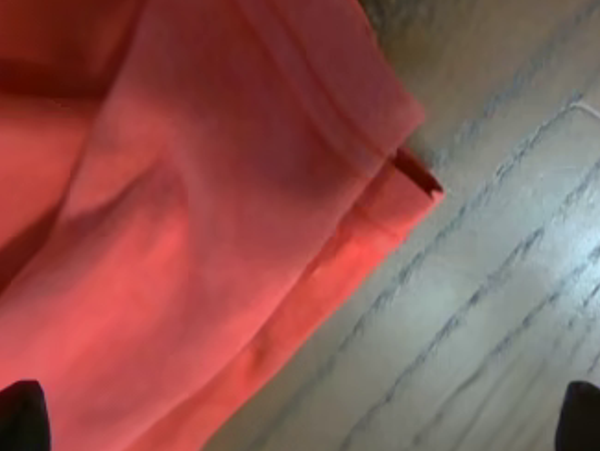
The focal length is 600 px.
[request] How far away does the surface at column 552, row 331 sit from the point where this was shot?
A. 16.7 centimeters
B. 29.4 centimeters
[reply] A.
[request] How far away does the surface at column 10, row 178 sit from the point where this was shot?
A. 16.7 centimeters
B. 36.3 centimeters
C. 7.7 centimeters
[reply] A.
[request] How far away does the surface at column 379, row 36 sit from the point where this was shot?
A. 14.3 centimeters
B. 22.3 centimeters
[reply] A.
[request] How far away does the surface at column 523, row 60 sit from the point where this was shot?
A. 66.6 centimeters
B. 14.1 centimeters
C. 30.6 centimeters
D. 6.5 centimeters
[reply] B.
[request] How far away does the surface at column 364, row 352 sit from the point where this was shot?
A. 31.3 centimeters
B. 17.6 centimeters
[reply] B.
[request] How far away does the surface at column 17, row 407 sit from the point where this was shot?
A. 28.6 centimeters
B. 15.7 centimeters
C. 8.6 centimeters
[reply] C.
